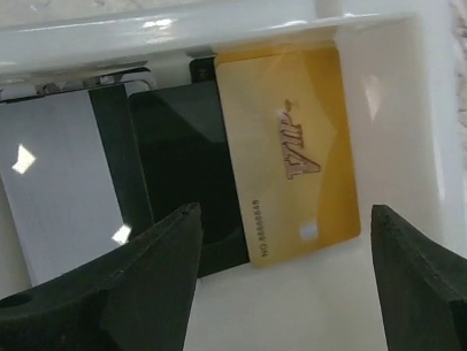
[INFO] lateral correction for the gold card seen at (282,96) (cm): 0.2 left
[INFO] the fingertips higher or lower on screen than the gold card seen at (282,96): lower
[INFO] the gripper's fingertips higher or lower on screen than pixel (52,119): lower
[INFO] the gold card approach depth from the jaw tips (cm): 5.3
